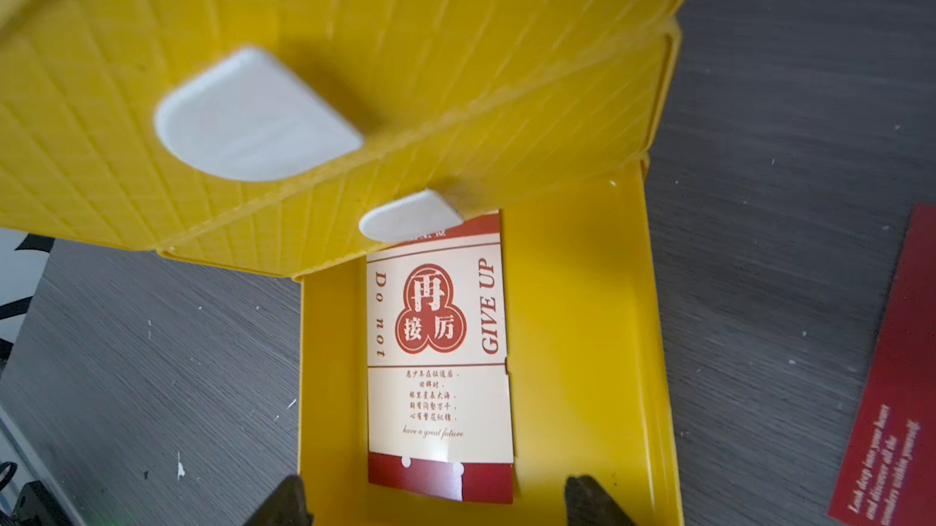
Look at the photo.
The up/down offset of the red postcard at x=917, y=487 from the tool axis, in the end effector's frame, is 2.6 inches down.
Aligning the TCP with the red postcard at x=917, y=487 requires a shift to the right.
